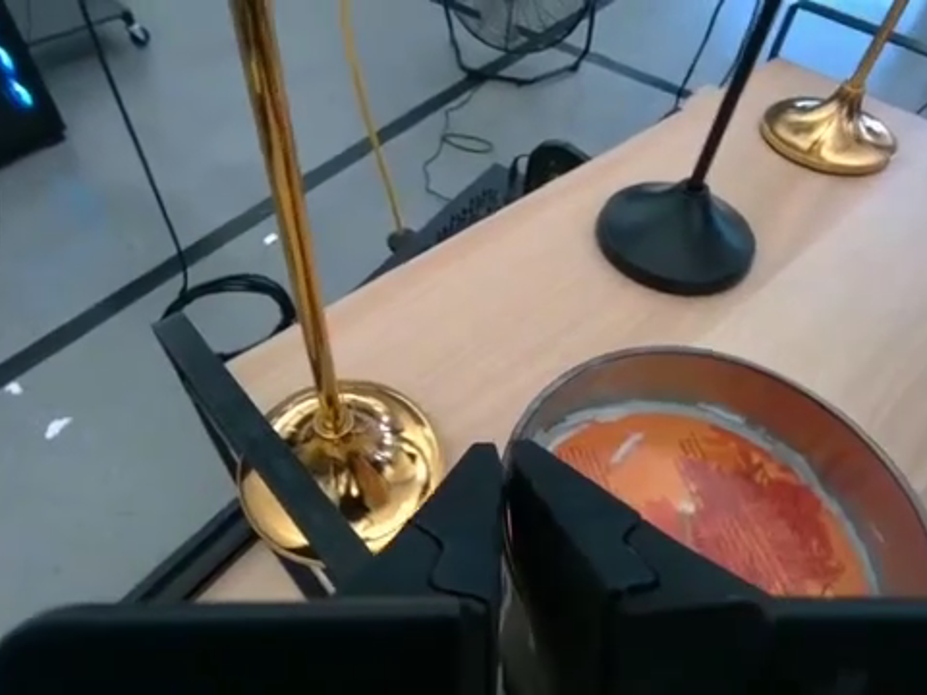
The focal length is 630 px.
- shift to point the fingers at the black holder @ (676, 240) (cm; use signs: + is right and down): [8.7, -1.2]
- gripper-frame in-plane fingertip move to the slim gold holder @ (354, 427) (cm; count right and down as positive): [-3.6, 3.1]
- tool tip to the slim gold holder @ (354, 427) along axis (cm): 7.6
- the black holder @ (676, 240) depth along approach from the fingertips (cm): 16.2
